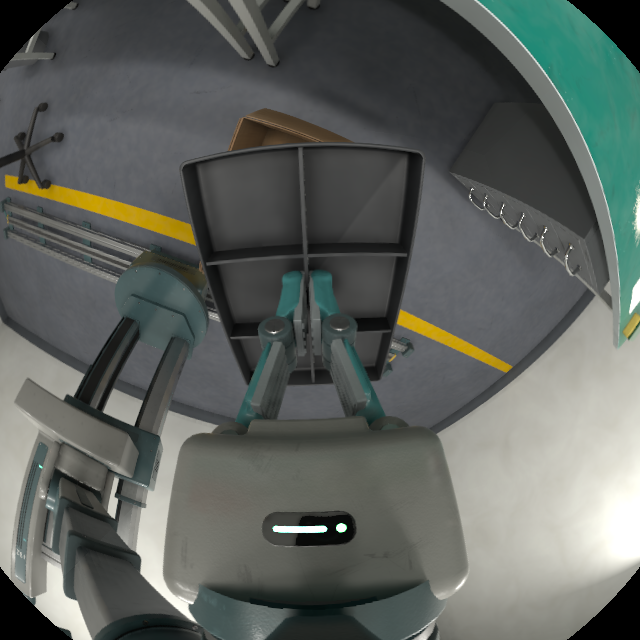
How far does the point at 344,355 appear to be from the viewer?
3.55 inches

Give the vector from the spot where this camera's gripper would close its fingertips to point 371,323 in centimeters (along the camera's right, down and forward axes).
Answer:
(4.2, 1.3, 2.7)

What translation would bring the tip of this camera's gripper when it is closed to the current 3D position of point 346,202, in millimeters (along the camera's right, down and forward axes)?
(20, -50, -21)

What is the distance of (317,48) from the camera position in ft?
1.39

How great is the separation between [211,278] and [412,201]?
4.52 inches

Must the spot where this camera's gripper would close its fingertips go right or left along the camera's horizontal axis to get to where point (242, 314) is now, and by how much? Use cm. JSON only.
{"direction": "left", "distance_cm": 4.6}

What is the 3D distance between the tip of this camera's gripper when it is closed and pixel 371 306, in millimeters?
49

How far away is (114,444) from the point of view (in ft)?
1.15

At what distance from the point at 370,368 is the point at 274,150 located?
17.4 centimetres

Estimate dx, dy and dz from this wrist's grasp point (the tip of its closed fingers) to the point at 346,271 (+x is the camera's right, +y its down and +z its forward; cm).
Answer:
(2.3, -1.9, 0.7)

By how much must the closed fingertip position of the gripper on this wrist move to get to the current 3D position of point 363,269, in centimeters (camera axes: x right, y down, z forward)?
(3.3, -2.0, 0.7)

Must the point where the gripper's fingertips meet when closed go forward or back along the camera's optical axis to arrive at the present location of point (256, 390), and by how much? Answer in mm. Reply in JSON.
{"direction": "back", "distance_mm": 57}

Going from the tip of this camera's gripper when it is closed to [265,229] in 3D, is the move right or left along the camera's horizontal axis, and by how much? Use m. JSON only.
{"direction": "left", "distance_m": 0.023}

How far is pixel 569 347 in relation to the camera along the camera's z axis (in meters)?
1.18

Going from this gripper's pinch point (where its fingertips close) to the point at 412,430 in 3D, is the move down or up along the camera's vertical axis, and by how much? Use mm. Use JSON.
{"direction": "down", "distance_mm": 38}

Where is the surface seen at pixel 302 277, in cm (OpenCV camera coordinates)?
(-1.0, -2.3, 13.3)

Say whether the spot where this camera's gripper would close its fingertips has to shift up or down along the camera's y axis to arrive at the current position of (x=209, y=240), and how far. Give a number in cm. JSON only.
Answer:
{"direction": "up", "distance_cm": 3.4}

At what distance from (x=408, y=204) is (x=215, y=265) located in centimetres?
11.3

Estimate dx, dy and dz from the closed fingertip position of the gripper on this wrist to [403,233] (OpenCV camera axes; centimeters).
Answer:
(5.3, -3.7, -1.3)

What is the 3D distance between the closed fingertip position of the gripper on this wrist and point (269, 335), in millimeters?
44
